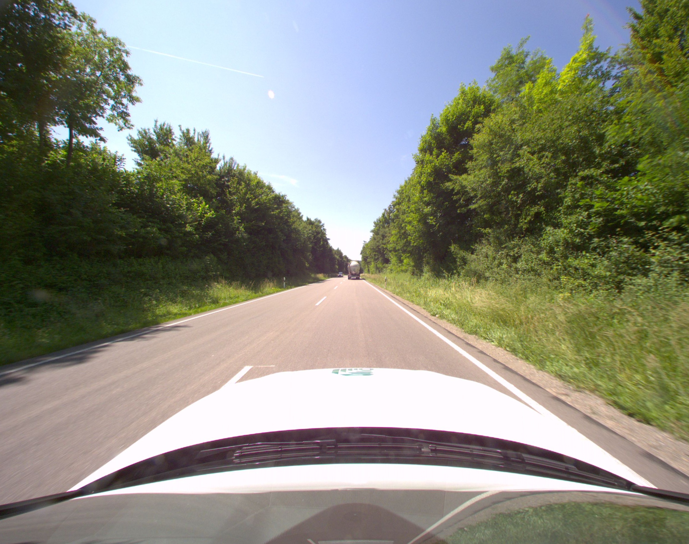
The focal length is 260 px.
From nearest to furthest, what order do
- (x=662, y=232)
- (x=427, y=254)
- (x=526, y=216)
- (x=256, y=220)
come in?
(x=662, y=232) < (x=526, y=216) < (x=427, y=254) < (x=256, y=220)

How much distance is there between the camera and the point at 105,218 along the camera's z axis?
11525mm

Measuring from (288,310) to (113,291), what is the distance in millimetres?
7245

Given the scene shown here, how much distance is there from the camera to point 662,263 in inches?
255

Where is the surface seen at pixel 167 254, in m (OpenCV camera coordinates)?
(-12.49, -1.07, 17.66)

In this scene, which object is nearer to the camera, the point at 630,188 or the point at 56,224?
the point at 630,188

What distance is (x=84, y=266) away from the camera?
36.1 feet

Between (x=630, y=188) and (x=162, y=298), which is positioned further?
(x=162, y=298)

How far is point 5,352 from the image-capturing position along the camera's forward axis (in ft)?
17.7

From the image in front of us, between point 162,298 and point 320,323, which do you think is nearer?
point 320,323

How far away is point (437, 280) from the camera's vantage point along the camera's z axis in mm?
18703

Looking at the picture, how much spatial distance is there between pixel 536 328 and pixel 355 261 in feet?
156

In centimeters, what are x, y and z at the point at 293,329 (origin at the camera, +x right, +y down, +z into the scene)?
(-150, 157, 692)

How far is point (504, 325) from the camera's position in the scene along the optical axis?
6.48 m

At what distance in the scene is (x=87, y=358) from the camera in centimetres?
475

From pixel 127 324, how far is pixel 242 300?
681 centimetres

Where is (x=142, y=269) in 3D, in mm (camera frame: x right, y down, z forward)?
(-10631, -46, 13262)

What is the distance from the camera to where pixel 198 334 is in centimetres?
649

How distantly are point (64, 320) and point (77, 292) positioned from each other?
2.39m

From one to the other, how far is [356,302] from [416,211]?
10242 millimetres

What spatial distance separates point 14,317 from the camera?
7234 mm

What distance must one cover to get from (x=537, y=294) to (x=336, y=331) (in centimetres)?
716

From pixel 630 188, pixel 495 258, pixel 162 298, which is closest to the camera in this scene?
pixel 630 188
